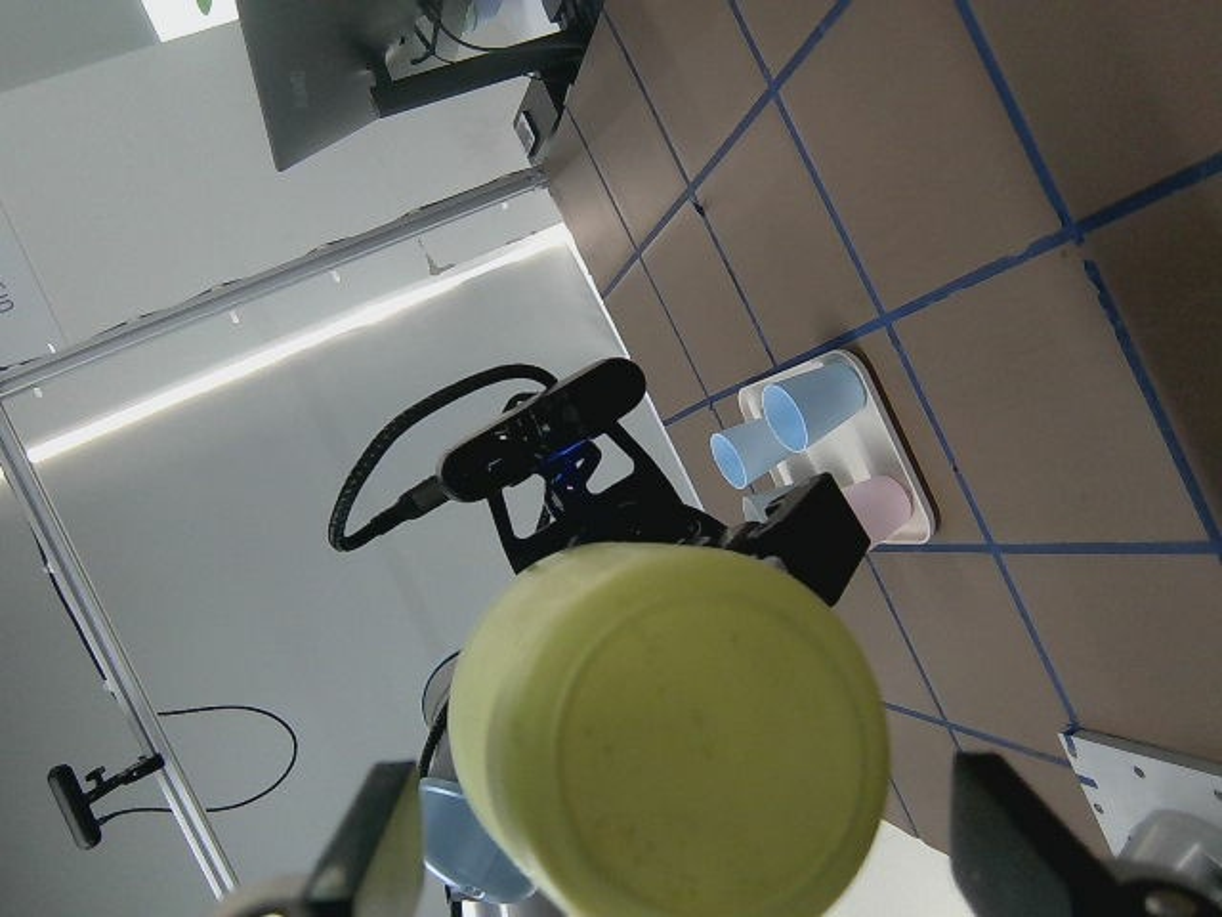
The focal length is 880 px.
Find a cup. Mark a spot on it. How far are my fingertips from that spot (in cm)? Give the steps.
Where the fingertips would meet: pixel (681, 784), depth ≈ 16.0 cm
Cup: pixel (812, 402), depth ≈ 88.8 cm
Ahead = object depth - fingertip depth = 88.8 - 16.0 = 72.8 cm
Right of the fingertips ≈ 18.1 cm
Down from the fingertips ≈ -11.1 cm
Total distance = √(ahead² + right² + down²) = √(72.8² + 18.1² + (-11.1)²) = 75.8 cm
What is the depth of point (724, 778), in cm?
13.1
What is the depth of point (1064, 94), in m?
0.557
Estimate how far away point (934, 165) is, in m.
0.685
